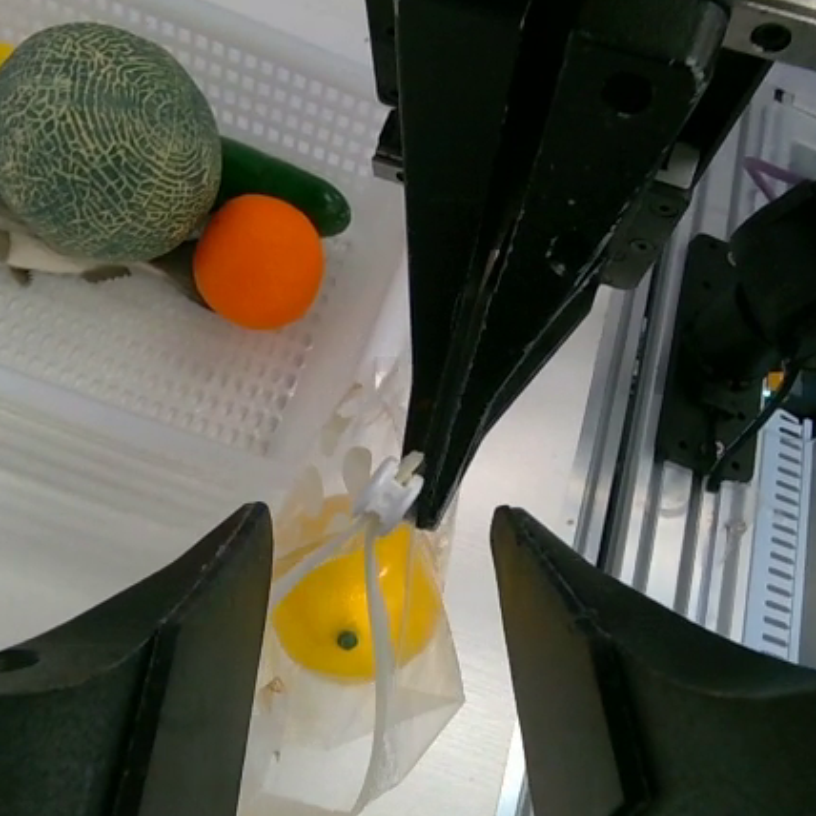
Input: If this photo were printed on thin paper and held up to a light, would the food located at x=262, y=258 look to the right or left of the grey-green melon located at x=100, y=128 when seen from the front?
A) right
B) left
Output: A)
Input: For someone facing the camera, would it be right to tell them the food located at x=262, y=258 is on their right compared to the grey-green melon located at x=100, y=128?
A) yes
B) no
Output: B)
